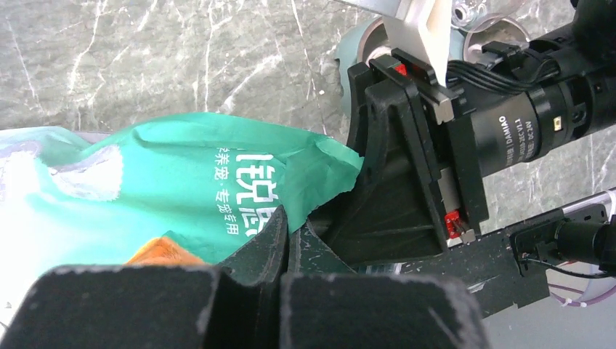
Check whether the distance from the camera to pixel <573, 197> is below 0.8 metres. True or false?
True

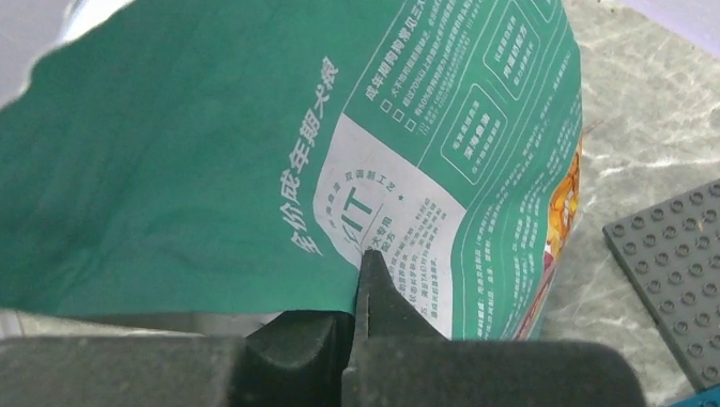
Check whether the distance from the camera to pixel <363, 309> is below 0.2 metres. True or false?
True

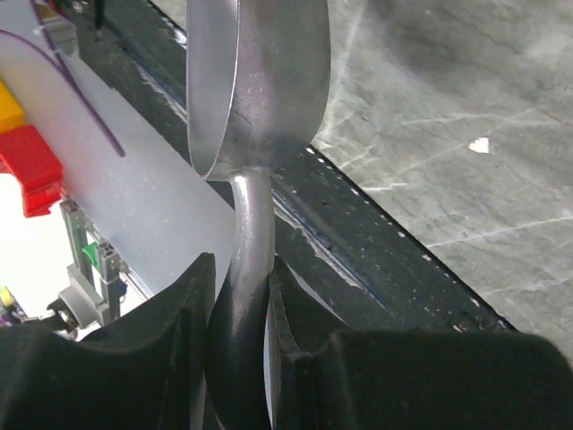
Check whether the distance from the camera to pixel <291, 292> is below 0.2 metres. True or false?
True

